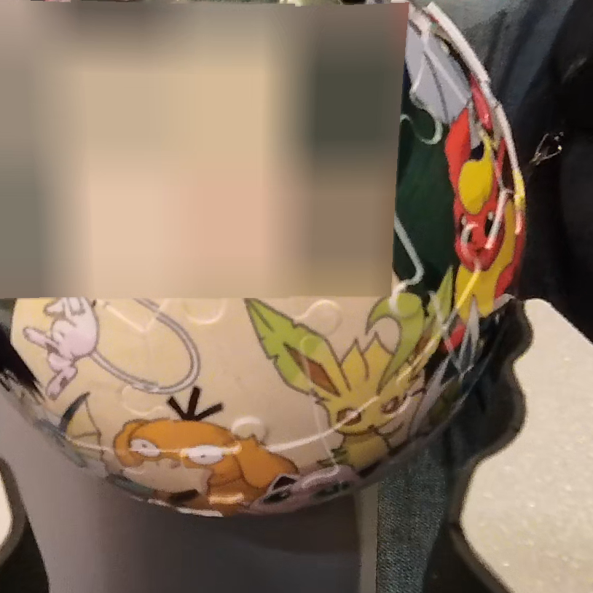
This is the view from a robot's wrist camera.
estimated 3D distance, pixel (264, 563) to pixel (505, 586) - 0.13 meters
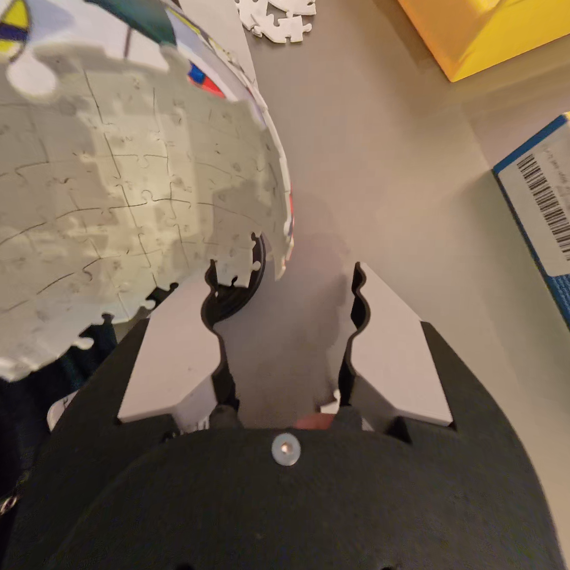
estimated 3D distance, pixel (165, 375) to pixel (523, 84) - 0.30 meters
